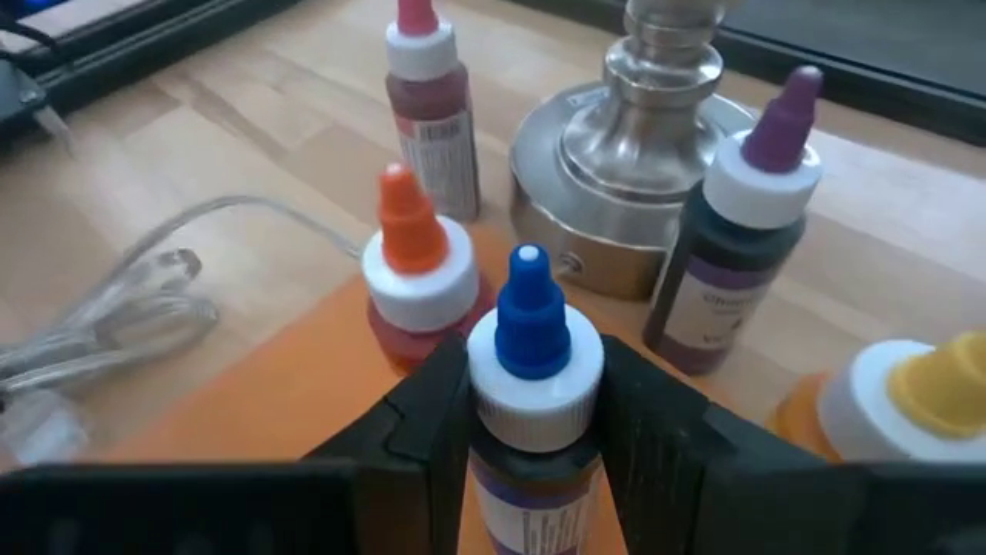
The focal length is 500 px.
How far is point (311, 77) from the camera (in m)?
0.354
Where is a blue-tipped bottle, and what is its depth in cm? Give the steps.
Location: (535, 341)
Edges: (478, 400), (593, 400)
Size in the image = 593 - 478 = 115 px
Real size ≈ 2.1 cm
Depth = focal length · real size / size in the image = 500 · 2.1 / 115 = 9.1 cm
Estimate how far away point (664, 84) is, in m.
0.192
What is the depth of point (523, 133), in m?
0.249
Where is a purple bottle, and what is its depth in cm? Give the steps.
Location: (741, 232)
Edges: (695, 186), (794, 247)
Size in the image = √((794 - 695)² + (247 - 186)²) = 116 px
Real size ≈ 3.3 cm
Depth = focal length · real size / size in the image = 500 · 3.3 / 116 = 14.2 cm
